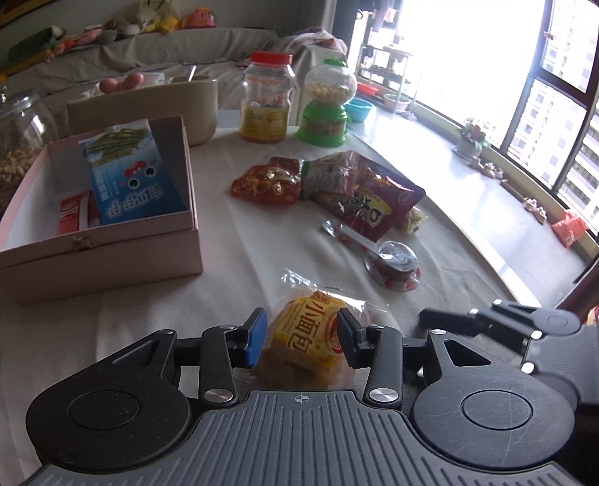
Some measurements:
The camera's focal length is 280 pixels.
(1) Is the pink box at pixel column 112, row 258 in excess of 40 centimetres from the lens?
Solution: no
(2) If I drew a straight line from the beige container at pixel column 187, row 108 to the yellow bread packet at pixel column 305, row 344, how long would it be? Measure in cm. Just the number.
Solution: 35.6
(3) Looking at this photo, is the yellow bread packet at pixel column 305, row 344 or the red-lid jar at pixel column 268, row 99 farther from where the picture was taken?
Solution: red-lid jar
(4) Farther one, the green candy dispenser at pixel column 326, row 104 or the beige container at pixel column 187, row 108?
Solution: green candy dispenser
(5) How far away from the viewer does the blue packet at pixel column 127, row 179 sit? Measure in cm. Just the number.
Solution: 24.7
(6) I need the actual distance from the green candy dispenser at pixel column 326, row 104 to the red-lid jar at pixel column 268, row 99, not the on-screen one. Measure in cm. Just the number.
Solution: 9.8
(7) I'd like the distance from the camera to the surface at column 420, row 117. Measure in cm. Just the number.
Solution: 279.7
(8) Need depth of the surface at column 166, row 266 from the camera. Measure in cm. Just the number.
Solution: 20.7
